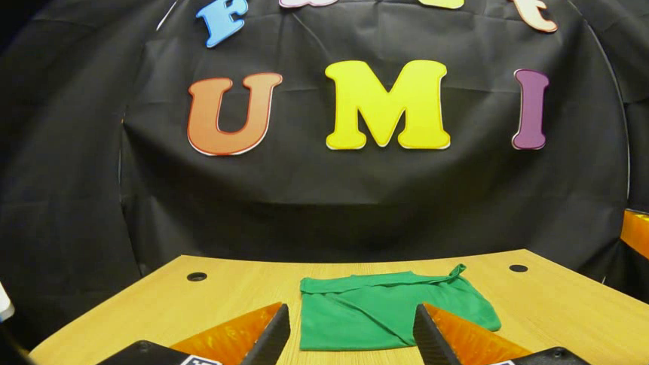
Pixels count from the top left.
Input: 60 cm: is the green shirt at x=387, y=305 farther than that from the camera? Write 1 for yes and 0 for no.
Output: 0
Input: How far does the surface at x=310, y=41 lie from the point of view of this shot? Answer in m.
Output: 0.590 m
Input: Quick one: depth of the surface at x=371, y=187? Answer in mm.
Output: 585 mm
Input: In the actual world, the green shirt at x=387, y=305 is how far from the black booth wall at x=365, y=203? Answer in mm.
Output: 293 mm
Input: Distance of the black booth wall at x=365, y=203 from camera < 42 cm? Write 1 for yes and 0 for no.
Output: 0
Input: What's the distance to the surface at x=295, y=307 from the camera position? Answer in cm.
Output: 38.9 cm
